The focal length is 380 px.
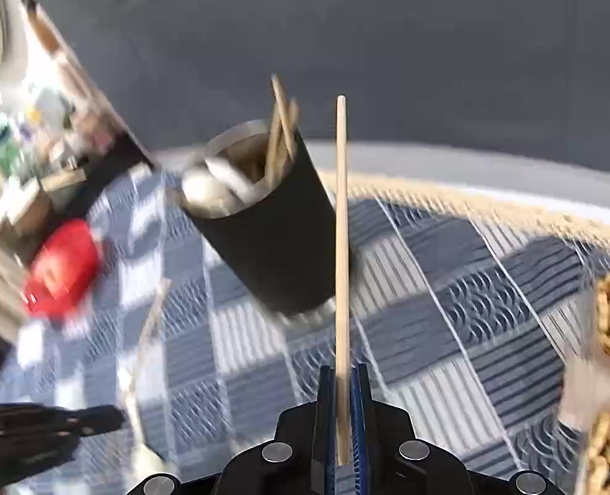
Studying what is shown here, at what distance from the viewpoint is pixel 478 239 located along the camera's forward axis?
346 millimetres

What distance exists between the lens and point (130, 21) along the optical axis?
45.3cm

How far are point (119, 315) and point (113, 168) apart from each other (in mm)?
397

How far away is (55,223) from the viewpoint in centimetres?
63.4

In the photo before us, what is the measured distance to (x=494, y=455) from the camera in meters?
0.225

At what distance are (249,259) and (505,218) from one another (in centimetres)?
25.4

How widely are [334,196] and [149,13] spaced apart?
373mm

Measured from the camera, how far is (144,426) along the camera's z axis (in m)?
0.352

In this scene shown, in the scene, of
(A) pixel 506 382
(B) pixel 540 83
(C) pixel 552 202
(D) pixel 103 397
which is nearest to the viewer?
(A) pixel 506 382

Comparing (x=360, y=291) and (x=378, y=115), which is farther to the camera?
(x=378, y=115)

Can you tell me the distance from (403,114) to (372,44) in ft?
0.318

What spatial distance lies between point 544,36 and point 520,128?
11.6cm

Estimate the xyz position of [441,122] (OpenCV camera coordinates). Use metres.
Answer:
(0.153, -0.146, 0.399)

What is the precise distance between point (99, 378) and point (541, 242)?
534 mm

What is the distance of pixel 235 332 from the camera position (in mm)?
385

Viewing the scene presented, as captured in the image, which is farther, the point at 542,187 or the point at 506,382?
the point at 542,187

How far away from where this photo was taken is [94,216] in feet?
2.225

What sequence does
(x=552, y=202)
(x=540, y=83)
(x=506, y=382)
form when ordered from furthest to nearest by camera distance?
(x=552, y=202), (x=540, y=83), (x=506, y=382)

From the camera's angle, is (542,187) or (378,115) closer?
(542,187)

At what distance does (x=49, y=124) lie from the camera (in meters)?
0.727

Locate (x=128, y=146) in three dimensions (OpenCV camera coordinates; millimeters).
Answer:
(-386, -226, 749)

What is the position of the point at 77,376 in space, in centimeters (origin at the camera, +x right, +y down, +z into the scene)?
(-32.0, 16.8, 43.7)

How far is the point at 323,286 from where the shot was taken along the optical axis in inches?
13.17
